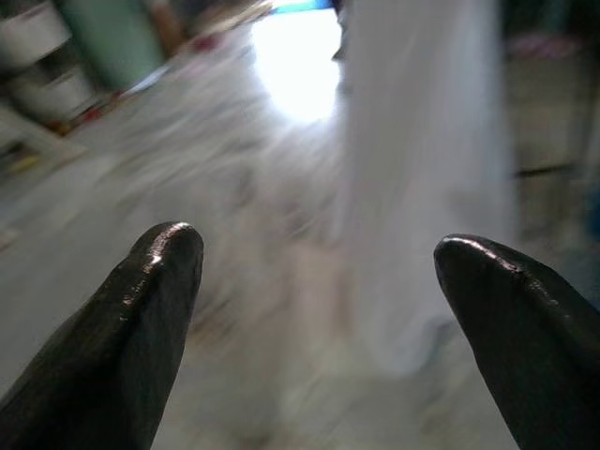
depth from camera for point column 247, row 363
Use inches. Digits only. 35.0
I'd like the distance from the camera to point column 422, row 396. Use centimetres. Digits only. 80.3
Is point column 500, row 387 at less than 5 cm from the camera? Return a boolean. false
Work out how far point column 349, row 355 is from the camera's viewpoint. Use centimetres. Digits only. 86.2
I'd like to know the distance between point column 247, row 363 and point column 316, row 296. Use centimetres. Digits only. 23.0
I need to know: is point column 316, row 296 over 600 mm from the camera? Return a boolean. true
